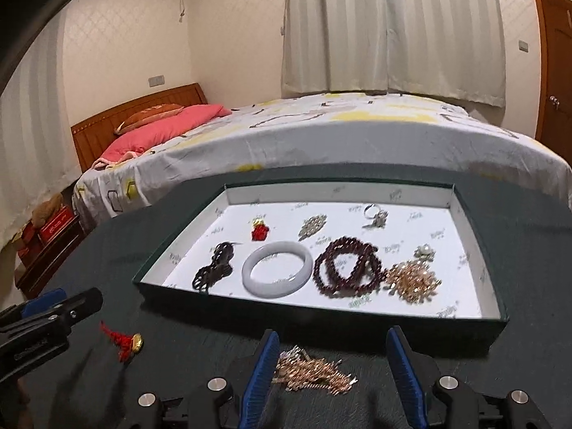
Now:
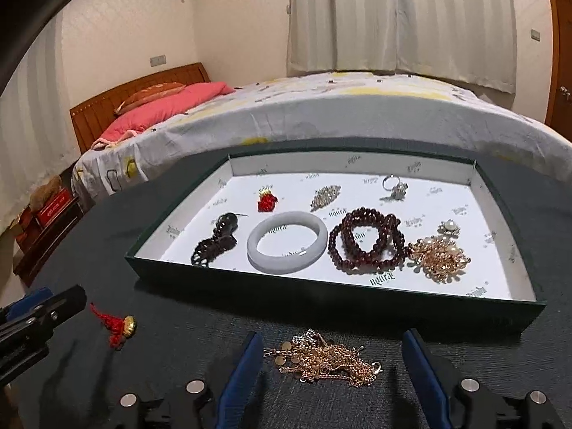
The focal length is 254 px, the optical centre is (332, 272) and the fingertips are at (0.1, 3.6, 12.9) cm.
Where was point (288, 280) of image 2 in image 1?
[277, 304]
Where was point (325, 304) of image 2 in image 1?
[308, 324]
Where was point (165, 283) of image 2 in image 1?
[168, 306]
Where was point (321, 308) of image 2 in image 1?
[304, 328]
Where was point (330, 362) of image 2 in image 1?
[312, 374]
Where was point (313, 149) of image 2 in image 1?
[301, 180]
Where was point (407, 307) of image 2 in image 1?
[381, 327]
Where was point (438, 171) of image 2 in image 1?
[418, 196]
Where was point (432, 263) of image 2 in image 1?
[405, 286]
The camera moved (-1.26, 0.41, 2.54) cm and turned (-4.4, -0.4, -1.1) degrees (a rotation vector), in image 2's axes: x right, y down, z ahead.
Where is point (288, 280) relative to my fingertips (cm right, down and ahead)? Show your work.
Match in image 1: (277, 304)
Lens distortion: too large to triangulate
Estimated depth ~ 13.9 cm
Right of the camera = (x - centre x) * depth / focal length = (288 - 332) * 13.9 / 254 = -2.4 cm
Down from the camera = (y - centre y) * depth / focal length = (280 - 272) * 13.9 / 254 = 0.4 cm
From the fingertips = (right, down, depth) - fingertips = (-2.4, 0.4, 13.9) - (0.1, 3.6, 12.9) = (-2.5, -3.2, 1.0) cm
Would closing now pinch that exact spot? no
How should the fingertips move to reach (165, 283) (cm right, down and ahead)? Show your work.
Match in image 1: (168, 306)
Lens distortion: too large to triangulate
Estimated depth ~ 18.4 cm
Right of the camera ~ -14.5 cm
Down from the camera ~ 1.0 cm
From the fingertips = (right, down, depth) - fingertips = (-14.5, 1.0, 18.4) - (0.1, 3.6, 12.9) = (-14.6, -2.6, 5.5) cm
Would closing now pinch that exact spot? no
